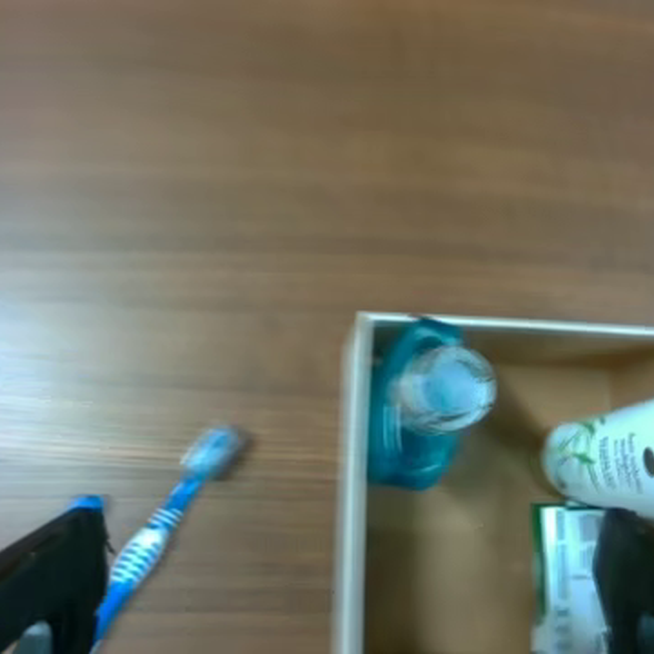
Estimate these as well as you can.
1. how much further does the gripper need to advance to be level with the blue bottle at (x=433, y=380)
11.2 cm
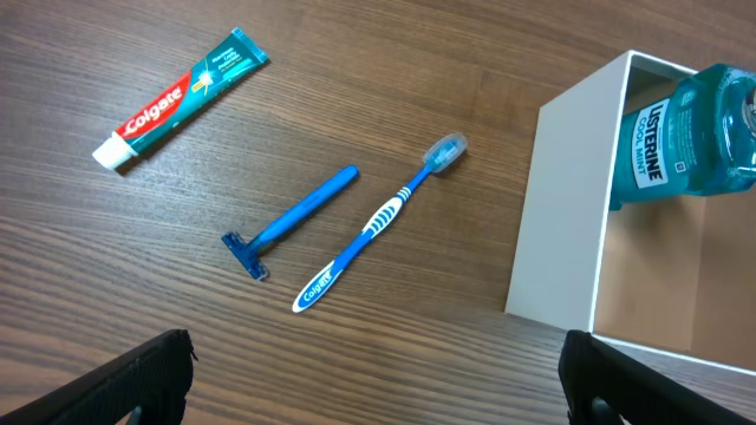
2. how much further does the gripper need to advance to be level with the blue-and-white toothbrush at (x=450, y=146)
22.6 cm
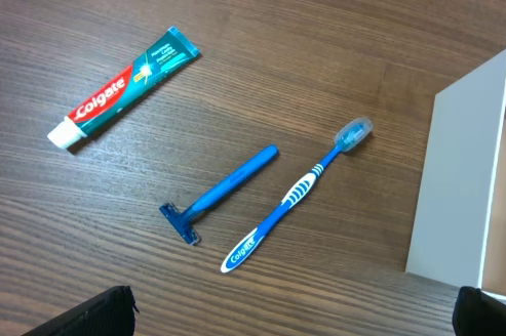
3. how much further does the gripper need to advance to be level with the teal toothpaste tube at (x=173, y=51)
24.8 cm
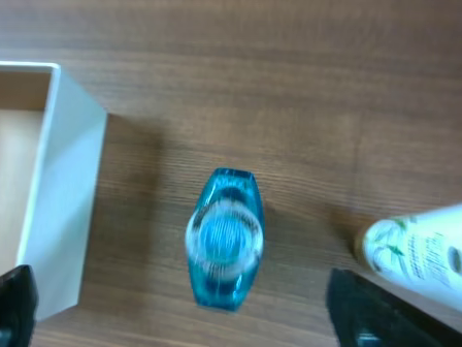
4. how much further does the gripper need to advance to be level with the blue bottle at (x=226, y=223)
3.9 cm
